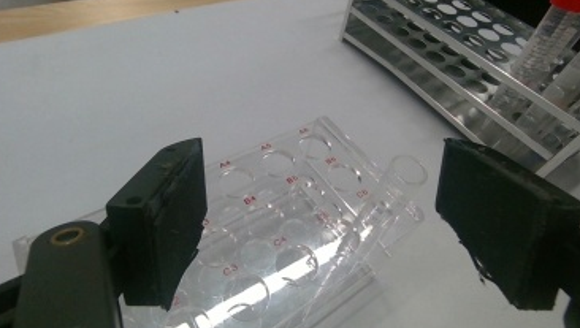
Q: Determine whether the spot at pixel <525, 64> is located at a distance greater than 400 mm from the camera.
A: no
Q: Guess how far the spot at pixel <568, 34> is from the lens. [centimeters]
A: around 25.8 cm
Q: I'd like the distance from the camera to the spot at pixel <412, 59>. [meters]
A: around 0.342 m
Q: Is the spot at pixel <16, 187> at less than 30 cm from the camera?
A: yes
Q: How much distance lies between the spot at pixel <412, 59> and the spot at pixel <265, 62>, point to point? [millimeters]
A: around 148 mm
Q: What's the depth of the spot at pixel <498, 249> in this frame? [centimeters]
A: around 7.8 cm
